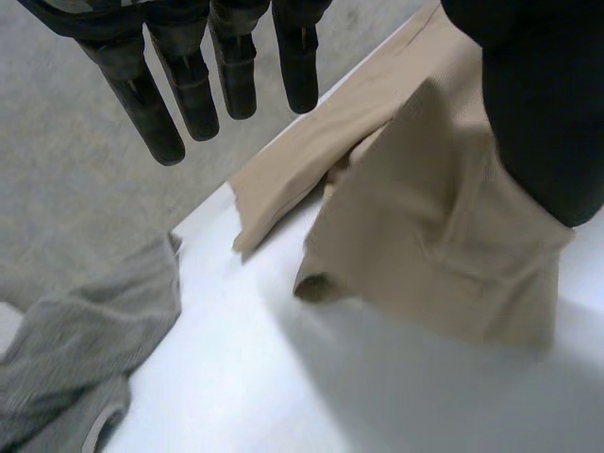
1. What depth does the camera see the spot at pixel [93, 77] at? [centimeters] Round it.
57 cm
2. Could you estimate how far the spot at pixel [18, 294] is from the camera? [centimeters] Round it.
61 cm
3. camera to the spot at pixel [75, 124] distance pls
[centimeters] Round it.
58 cm
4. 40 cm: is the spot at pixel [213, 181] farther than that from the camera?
Yes
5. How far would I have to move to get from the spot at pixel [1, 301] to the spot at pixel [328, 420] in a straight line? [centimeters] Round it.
66 cm
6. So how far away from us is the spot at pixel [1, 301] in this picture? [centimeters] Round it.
60 cm
